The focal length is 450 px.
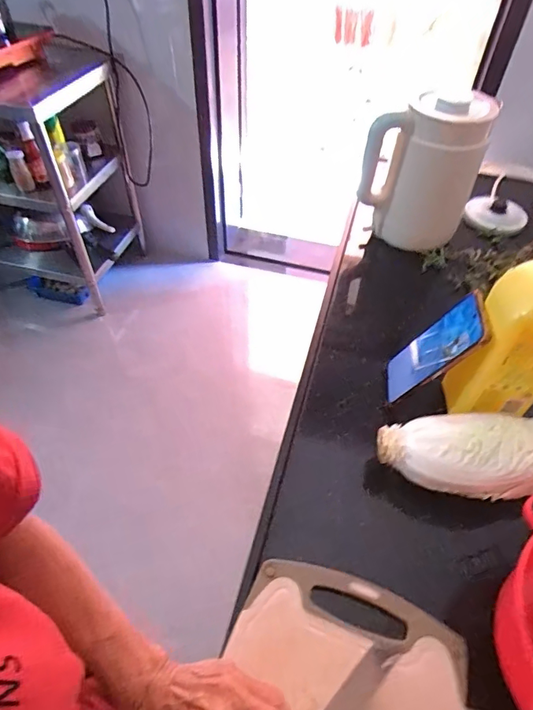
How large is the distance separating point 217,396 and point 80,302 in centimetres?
70.5

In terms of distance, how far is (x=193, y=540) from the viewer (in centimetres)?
136.4

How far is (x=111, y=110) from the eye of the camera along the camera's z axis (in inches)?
57.89

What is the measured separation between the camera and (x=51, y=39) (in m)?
1.525

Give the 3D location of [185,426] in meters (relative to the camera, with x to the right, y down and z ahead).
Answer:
(-0.282, 0.250, 1.571)

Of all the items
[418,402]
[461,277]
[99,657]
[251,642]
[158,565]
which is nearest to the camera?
[99,657]

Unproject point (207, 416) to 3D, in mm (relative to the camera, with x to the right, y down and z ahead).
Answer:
(-205, 215, 1578)

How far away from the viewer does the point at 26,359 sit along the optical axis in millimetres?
1921

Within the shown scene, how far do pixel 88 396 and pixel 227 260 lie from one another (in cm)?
87.4

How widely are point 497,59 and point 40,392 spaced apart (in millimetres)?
1817

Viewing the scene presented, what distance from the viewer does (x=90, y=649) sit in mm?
351

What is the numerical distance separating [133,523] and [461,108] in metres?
1.348

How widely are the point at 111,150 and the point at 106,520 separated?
126.5 centimetres

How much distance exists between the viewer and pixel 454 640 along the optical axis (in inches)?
16.27

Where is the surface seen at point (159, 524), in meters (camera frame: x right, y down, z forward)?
(-0.332, 0.525, 1.399)

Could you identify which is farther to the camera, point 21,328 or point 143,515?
point 21,328

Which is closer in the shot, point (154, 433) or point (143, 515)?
point (143, 515)

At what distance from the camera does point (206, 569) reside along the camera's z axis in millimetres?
1303

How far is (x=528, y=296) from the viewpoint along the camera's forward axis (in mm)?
439

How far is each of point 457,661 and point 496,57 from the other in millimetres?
1408

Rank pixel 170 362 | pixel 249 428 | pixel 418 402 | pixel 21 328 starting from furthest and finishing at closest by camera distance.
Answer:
pixel 21 328
pixel 170 362
pixel 249 428
pixel 418 402

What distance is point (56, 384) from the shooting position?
5.745ft

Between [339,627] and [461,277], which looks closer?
[339,627]
